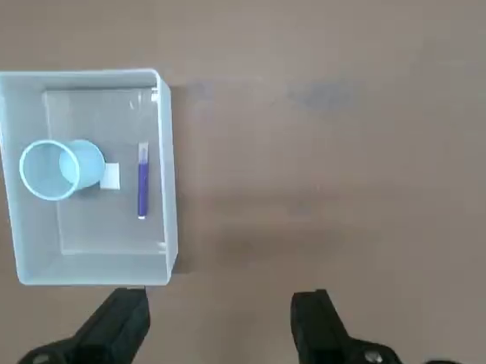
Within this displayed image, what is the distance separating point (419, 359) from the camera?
25.16 inches

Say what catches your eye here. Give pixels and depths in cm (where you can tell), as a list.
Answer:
- small white label (110,176): 59.1 cm
- purple marker (142,179): 58.9 cm
- clear plastic box (77,79)
- blue pencil holder (50,169): 57.5 cm

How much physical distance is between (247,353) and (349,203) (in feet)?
1.144

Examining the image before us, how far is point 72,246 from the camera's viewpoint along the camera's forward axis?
2.012 ft

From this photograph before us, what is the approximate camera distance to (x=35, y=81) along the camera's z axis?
51.3 cm

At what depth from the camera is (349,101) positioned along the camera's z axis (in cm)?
56.4

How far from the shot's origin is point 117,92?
0.569m

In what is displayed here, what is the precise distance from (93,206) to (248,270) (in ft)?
0.995

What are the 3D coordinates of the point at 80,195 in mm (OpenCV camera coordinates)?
(-290, 25, 598)

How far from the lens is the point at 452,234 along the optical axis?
597 millimetres

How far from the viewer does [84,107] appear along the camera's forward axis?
574 mm

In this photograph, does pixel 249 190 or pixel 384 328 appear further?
pixel 384 328

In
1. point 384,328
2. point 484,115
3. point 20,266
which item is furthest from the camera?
point 384,328

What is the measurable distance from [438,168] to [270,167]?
29.1cm

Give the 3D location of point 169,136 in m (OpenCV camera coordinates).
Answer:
(-0.120, -0.074, 0.554)

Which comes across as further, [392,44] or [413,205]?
[413,205]

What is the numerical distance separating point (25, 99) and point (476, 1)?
2.401 ft

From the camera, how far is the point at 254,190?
0.591 metres
